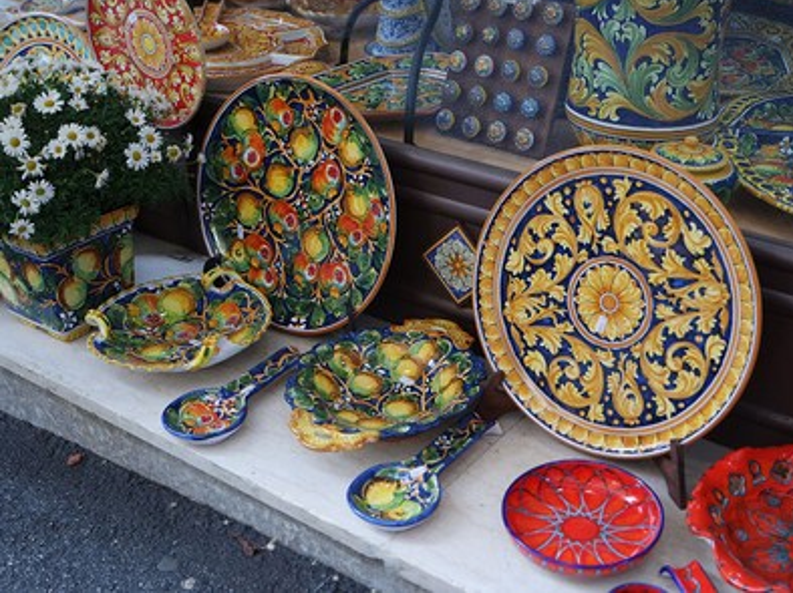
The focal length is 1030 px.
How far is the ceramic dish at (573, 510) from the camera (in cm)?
130.6
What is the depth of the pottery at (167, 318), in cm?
168.1
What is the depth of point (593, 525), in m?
1.284
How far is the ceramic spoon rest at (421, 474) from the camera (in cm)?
140.3
